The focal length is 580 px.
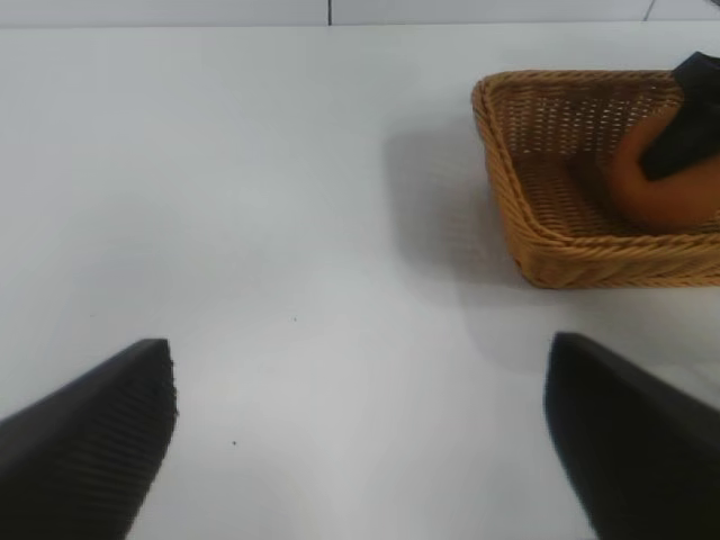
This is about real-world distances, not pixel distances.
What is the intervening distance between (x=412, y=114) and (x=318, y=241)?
0.623 ft

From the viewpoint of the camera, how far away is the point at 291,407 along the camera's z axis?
0.385 metres

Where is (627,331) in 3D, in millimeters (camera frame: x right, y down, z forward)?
(194, 57, 437)

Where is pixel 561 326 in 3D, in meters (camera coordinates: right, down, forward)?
(0.146, 0.054, 0.436)

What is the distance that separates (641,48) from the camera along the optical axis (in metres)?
0.681

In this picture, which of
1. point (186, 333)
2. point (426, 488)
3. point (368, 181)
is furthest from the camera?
point (368, 181)

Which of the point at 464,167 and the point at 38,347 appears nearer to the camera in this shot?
the point at 38,347

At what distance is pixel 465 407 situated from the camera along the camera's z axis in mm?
392

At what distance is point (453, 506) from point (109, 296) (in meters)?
0.282

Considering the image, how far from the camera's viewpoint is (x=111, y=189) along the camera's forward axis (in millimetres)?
498

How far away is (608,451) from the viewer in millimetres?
99

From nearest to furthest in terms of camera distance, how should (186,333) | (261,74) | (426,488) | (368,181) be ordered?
(426,488) → (186,333) → (368,181) → (261,74)

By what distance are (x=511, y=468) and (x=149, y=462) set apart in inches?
12.01

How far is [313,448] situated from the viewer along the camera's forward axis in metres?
0.369

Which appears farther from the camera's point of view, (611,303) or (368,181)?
(368,181)

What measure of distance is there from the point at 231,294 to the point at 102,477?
0.350m

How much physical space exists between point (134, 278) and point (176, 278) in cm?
3.1

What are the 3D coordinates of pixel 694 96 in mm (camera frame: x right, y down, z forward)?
(220, -107, 394)

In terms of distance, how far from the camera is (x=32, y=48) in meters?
0.616

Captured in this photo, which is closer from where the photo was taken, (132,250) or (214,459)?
(214,459)

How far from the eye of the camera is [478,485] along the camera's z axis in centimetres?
36.1

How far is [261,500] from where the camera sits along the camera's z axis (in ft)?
1.143
